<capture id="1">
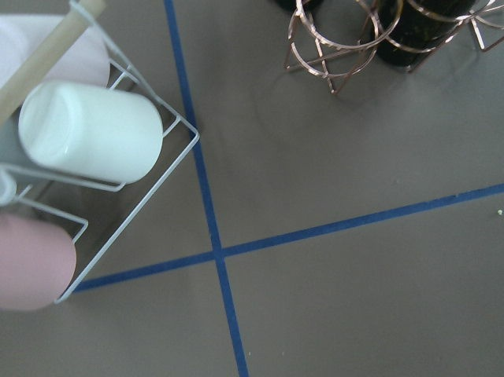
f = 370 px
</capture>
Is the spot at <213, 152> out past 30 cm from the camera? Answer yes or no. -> yes
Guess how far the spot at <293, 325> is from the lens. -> Estimated at 38.7 cm.
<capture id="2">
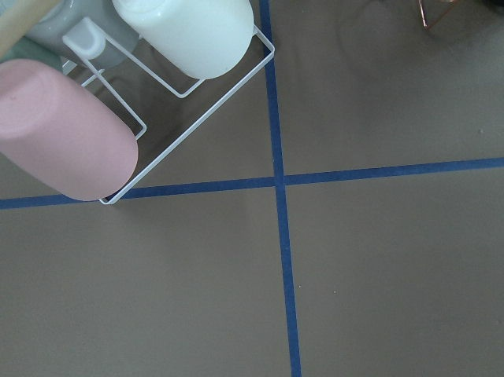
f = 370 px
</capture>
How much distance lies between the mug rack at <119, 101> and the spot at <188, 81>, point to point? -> About 7.3 cm, straight-line.
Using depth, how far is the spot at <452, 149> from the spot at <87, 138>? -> It's about 33.4 cm.
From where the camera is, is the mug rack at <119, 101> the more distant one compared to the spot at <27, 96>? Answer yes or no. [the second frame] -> yes
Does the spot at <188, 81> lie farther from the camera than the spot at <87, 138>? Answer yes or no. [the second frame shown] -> yes
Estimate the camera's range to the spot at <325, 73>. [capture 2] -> Depth: 36.9 cm.
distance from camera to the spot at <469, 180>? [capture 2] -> Depth: 36.5 cm.
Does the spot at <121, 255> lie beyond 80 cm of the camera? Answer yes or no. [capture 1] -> no
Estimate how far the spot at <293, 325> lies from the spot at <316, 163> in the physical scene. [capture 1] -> I'd say 17.5 cm.
